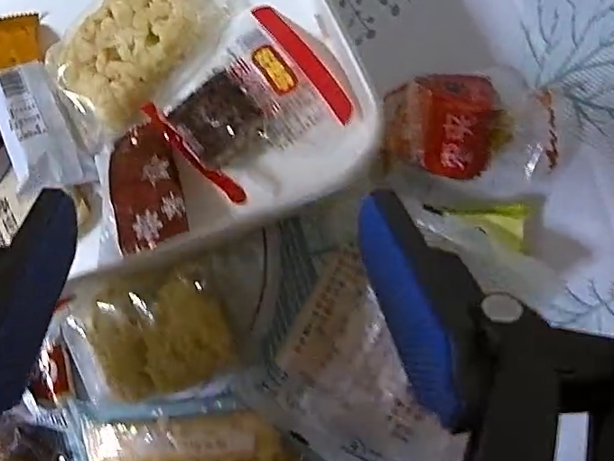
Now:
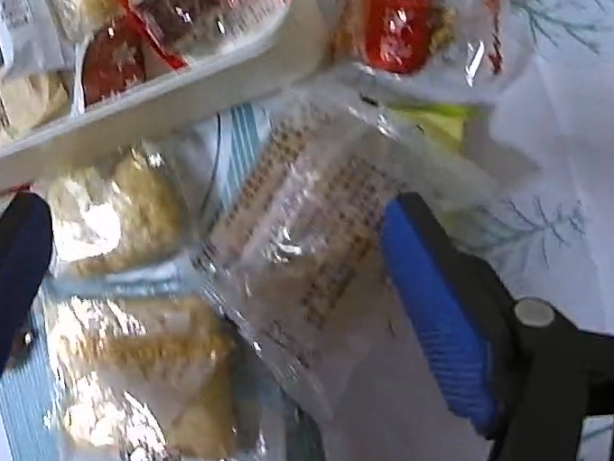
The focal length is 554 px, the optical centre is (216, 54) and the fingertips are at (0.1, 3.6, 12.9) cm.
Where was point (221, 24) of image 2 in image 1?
[265, 135]
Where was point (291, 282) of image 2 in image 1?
[373, 400]
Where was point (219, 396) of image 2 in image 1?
out of view
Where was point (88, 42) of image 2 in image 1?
[110, 153]
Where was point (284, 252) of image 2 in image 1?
[365, 372]
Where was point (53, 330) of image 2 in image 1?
[95, 453]
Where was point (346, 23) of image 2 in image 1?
[401, 129]
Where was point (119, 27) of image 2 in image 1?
[143, 136]
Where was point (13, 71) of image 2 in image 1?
[27, 187]
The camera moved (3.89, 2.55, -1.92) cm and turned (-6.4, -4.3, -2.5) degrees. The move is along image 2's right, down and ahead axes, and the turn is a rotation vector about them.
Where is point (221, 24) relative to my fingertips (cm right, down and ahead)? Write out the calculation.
In image 1: (265, 135)
Lens distortion: small
Corrected for the turn = (265, 135) rotated by (6.4, 4.3, 2.5) degrees = (304, 76)
Parallax in x = 304 - 221 = 83 px
Pixels from centre = 304 - 216 = 88 px
Depth = (focal length * move right - pixels from centre * move ahead) / parallax = (554 * 3.89 - 88 * (-1.92)) / 83 = (2155.06 - (-168.96)) / 83 = 2324.02 / 83 = 28.0 cm
Right of the camera = (x - centre x) * depth / focal length = (221 - 216) * 28.0 / 554 = 0.3 cm
Down from the camera = (y - centre y) * depth / focal length = (24 - 54) * 28.0 / 554 = -1.5 cm
Offset = (right, down, depth) - fingertips = (0.3, -1.5, 28.0) - (0.1, 3.6, 12.9) = (0.2, -5.1, 15.1) cm
Would closing now pinch that exact spot? no
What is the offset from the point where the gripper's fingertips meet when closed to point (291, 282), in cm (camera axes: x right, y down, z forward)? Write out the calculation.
In image 1: (373, 400)
Lens distortion: too large to triangulate
Estimated depth ≈ 20.4 cm
Right of the camera ≈ 2.9 cm
Down from the camera ≈ 9.0 cm
Offset = (right, down, depth) - fingertips = (2.9, 9.0, 20.4) - (0.1, 3.6, 12.9) = (2.8, 5.4, 7.5) cm
Would closing now pinch that exact spot? no
